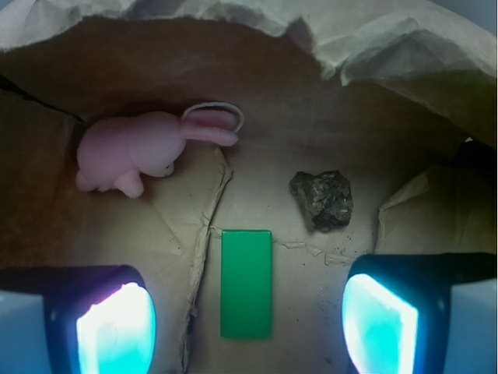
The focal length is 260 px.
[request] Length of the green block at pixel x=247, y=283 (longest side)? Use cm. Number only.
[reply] 6.5
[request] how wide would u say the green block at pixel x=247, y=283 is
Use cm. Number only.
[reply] 3.1
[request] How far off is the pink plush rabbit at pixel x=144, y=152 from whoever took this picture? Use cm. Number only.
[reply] 14.3
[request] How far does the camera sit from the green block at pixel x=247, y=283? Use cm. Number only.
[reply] 15.6
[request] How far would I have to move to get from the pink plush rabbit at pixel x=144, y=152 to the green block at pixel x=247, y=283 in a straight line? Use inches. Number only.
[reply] 3.9
